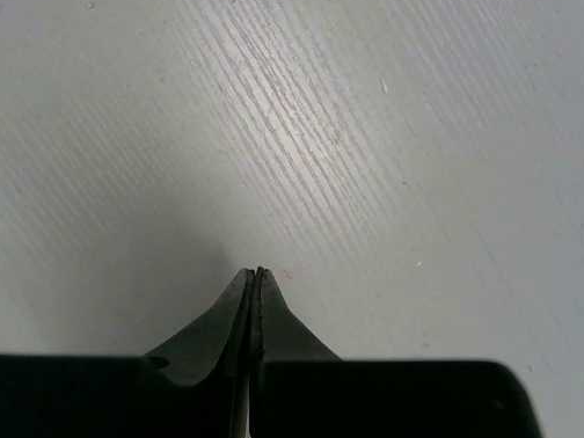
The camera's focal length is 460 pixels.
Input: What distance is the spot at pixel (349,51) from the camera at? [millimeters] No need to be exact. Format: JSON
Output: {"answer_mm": 202}
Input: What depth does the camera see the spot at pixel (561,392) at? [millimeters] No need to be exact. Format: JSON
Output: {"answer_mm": 233}
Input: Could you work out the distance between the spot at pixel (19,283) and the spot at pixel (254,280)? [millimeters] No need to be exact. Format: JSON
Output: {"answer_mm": 122}
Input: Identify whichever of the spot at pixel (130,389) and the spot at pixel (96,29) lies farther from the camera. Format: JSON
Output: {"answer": "spot at pixel (96,29)"}
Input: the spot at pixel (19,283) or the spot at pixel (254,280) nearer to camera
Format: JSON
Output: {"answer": "spot at pixel (254,280)"}
